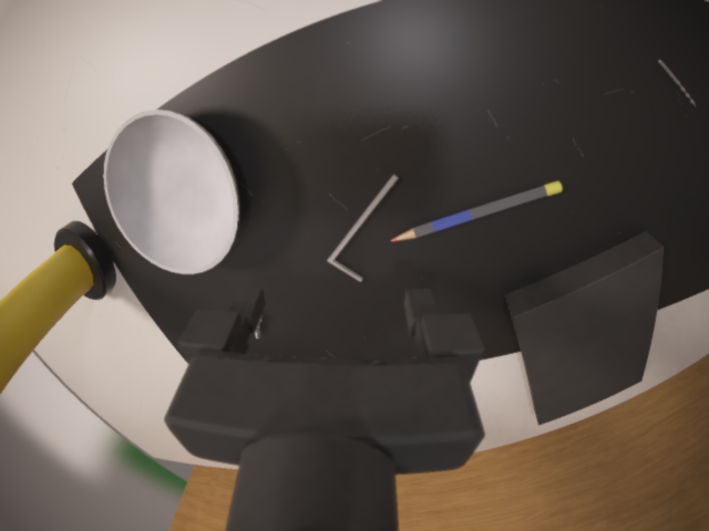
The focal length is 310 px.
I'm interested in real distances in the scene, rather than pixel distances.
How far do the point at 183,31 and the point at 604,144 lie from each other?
0.914 feet

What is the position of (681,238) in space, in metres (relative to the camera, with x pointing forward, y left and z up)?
(0.163, -0.282, 0.023)

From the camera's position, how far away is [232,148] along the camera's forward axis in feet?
0.60

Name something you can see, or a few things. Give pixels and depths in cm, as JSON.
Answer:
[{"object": "hex key", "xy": [358, 226], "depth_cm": 19.8}, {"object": "bowl", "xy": [172, 191], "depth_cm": 19.8}, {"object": "pencil", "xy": [482, 210], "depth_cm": 17.8}, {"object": "box", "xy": [588, 326], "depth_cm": 19.2}]

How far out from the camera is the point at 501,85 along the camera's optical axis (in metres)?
0.14

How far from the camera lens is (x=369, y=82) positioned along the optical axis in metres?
0.15

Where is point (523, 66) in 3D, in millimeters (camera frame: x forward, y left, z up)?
(134, -95, 112)

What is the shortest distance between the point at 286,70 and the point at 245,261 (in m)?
0.14

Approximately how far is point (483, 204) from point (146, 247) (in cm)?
24.2

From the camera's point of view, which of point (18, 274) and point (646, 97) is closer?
point (646, 97)

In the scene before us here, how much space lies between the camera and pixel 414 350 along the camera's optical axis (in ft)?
0.84

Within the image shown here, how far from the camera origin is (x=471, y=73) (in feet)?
0.47

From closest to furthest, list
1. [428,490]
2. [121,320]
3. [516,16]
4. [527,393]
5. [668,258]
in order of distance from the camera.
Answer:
[516,16]
[668,258]
[527,393]
[121,320]
[428,490]

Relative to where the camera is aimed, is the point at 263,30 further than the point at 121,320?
No

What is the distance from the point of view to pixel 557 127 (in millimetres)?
148

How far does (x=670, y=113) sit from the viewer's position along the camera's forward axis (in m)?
0.12

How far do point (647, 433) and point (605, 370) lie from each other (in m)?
0.33

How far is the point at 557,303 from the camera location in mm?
184
